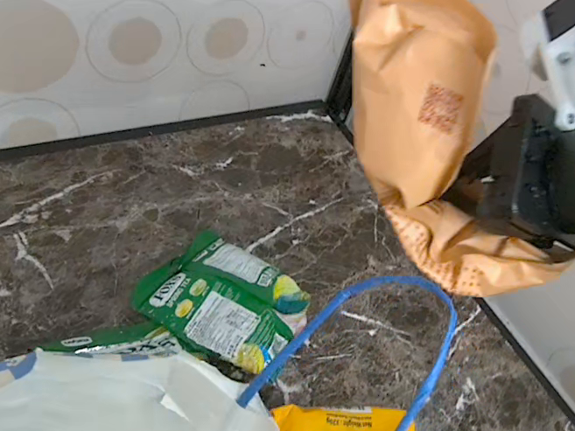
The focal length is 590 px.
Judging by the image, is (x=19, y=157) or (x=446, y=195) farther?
(x=19, y=157)

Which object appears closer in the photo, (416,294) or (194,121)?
(416,294)

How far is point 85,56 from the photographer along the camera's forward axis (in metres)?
0.72

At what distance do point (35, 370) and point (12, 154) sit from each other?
0.47 m

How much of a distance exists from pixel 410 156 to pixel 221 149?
0.51 metres

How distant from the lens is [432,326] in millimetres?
685

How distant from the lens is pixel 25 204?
67.0cm

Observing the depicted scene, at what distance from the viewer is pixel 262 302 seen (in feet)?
1.98

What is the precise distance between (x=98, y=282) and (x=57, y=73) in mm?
229

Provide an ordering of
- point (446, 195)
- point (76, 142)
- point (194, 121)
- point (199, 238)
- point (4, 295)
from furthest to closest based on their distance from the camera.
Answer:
point (194, 121), point (76, 142), point (199, 238), point (4, 295), point (446, 195)

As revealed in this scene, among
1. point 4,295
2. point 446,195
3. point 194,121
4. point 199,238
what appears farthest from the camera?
point 194,121

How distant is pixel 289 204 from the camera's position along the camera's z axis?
0.76 meters

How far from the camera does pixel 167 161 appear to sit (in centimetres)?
75.7

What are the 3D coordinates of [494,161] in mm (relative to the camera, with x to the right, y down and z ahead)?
(114, -28, 309)

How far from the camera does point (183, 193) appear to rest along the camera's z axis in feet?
2.39

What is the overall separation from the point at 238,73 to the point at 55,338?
0.40 m

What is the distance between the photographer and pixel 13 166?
0.70m

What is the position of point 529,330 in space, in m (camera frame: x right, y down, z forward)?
(0.333, 0.149, 0.753)

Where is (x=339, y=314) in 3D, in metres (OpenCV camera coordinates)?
(0.063, 0.105, 0.667)

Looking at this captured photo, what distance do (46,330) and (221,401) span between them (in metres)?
0.32

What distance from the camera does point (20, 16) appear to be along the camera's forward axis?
25.67 inches

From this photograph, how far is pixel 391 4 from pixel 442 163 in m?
0.09
